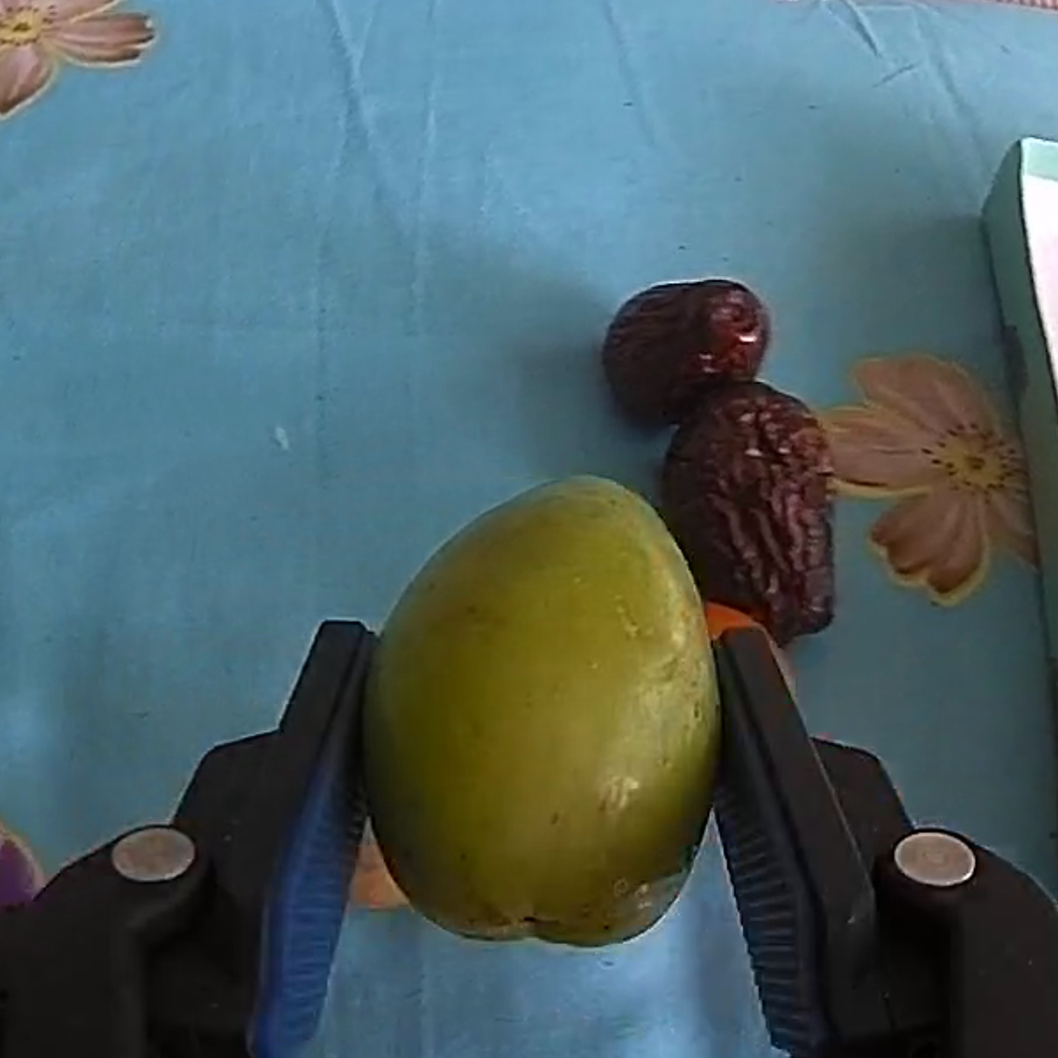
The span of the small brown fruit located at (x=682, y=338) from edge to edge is 1.0 in.
